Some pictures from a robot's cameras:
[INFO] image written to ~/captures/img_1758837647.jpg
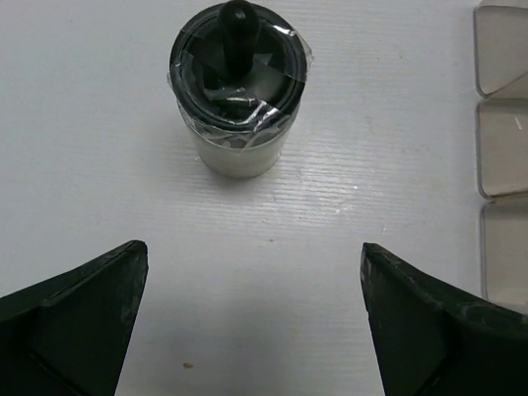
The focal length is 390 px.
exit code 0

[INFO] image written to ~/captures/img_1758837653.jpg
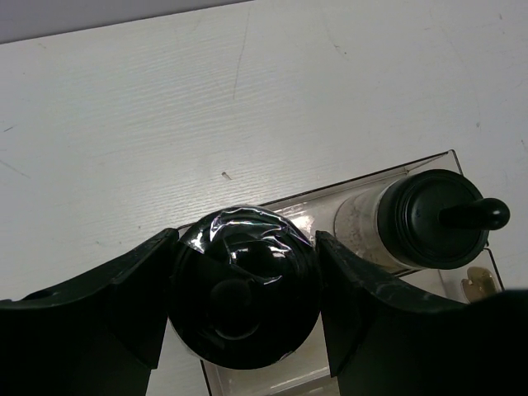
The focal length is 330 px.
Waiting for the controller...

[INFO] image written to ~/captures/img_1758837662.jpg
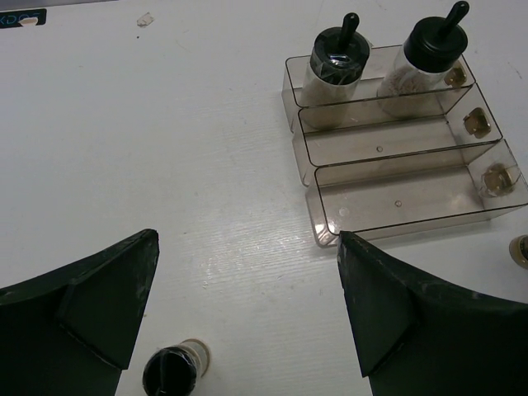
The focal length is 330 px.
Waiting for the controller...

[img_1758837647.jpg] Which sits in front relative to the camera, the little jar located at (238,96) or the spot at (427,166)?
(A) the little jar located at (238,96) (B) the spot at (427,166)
A
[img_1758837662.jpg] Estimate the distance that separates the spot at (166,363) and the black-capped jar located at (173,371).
0.7 cm
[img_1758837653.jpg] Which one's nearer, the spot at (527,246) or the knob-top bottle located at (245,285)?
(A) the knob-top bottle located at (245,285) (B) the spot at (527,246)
A
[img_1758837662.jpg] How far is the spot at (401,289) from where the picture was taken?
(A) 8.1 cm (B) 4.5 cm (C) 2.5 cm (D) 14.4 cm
A
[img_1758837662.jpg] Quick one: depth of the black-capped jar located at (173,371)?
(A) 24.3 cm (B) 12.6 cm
A
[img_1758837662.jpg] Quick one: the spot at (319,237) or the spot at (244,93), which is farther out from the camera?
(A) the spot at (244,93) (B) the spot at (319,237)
A
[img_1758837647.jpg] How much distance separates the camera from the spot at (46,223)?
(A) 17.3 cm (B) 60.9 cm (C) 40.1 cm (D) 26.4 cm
D
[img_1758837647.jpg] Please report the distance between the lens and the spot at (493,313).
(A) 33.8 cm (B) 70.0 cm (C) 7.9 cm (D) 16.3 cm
C
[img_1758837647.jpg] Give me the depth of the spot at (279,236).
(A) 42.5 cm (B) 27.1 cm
B
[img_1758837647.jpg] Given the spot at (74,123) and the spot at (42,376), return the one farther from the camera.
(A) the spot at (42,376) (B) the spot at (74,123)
B
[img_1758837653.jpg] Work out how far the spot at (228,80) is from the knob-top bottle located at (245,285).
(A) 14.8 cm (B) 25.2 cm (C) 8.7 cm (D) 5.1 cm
B
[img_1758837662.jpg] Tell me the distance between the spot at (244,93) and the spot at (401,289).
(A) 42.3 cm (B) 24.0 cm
A
